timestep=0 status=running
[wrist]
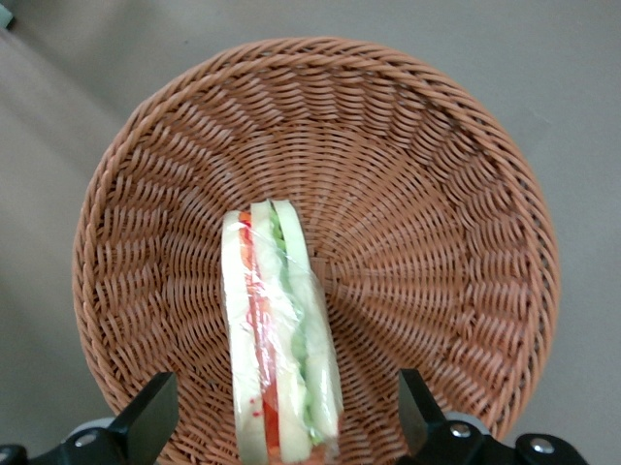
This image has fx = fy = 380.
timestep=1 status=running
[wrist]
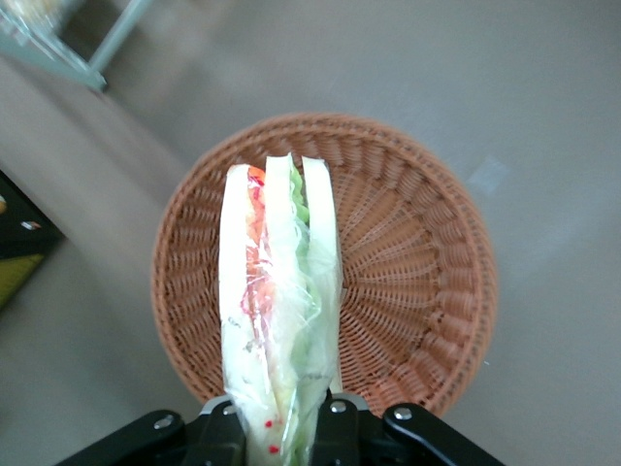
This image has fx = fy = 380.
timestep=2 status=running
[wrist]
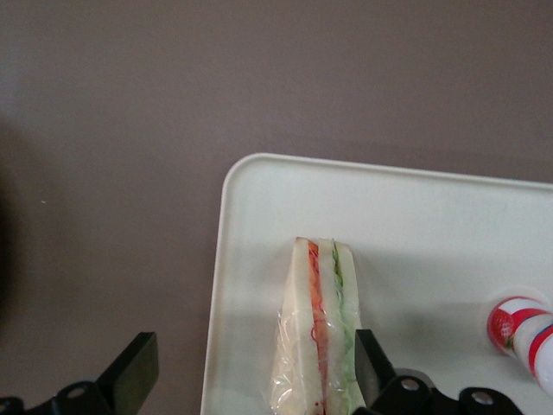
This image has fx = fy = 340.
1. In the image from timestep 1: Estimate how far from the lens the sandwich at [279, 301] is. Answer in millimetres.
Around 126 millimeters.
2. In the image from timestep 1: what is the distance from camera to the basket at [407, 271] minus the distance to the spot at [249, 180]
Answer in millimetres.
Around 178 millimeters.
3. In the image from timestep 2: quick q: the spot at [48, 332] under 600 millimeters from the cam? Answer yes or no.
Yes.
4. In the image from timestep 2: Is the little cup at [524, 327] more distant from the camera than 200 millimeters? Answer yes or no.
Yes.
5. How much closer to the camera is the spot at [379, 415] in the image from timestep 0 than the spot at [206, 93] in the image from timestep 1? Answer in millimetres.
103 millimeters.
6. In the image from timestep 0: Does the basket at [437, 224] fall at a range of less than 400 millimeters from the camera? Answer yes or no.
Yes.
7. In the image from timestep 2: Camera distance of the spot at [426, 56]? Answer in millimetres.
Around 273 millimeters.
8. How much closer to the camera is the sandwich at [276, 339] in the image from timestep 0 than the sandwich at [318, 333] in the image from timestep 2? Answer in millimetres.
38 millimeters.
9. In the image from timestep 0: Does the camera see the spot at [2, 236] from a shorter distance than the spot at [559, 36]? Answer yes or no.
No.
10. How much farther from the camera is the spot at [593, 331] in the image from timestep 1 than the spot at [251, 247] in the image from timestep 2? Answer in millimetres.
54 millimeters.
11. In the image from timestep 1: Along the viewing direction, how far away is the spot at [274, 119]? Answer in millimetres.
Around 307 millimeters.
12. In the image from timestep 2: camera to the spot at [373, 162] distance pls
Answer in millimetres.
Around 281 millimeters.
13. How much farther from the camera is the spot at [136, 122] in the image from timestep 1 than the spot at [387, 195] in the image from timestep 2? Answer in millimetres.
103 millimeters.
